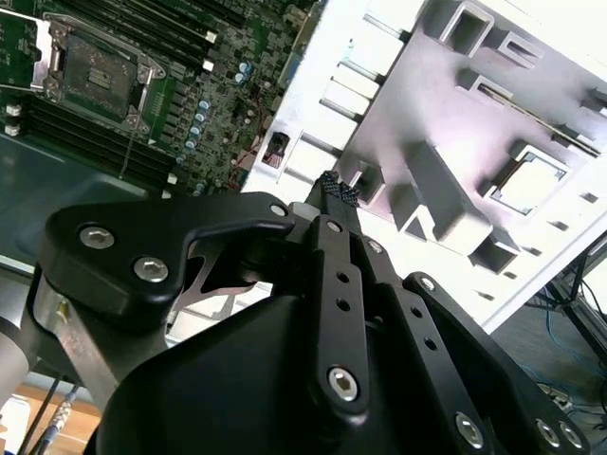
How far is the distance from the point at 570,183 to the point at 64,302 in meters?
0.455

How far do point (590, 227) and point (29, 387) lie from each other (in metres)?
0.977

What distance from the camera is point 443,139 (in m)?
0.361

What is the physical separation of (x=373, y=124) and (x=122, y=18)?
0.759 ft

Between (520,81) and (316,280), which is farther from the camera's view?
(520,81)

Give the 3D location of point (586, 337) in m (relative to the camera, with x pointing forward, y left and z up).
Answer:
(1.023, -0.783, -0.309)

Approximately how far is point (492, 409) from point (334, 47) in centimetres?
15.4

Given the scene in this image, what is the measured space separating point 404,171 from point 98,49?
0.298 metres

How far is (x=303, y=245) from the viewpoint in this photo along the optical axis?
0.367 ft

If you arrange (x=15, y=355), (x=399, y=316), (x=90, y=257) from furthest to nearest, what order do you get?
1. (x=15, y=355)
2. (x=399, y=316)
3. (x=90, y=257)

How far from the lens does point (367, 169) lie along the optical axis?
371 millimetres

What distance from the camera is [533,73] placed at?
0.325 m

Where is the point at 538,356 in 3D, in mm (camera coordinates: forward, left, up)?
(1734, -1101, -612)

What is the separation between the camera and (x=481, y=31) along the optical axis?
277 millimetres

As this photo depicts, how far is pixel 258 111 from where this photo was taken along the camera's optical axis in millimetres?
337

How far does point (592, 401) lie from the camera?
1.892 metres

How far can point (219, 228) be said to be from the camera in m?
0.094

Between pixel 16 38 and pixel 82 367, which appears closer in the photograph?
pixel 82 367

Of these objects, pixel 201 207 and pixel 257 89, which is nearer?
pixel 201 207

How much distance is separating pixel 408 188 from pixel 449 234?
0.143 metres

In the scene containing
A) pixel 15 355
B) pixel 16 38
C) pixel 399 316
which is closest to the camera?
pixel 399 316

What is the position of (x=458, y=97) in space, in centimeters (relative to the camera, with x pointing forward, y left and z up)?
(33.9, -14.2, 11.7)

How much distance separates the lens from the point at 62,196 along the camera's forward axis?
12.87 inches
